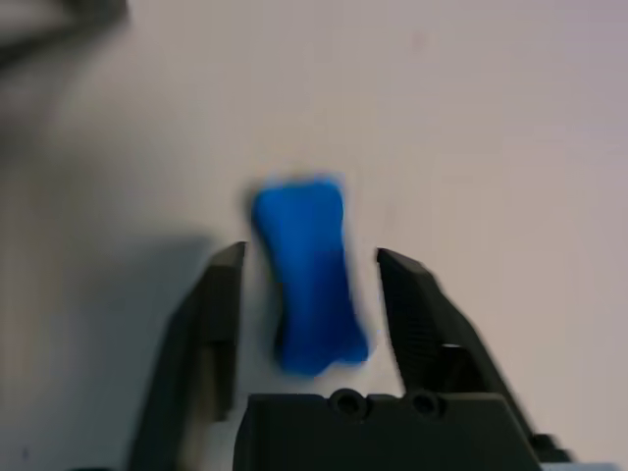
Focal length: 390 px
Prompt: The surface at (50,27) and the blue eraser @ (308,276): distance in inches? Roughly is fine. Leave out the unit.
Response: 6

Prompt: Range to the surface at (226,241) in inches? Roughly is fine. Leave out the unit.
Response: 6

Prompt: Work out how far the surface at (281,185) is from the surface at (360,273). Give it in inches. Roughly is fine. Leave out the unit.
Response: 2

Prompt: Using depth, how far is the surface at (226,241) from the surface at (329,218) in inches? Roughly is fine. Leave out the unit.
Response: 2

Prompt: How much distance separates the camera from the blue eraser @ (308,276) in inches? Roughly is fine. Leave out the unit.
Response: 6

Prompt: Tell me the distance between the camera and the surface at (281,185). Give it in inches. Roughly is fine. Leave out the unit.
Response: 6

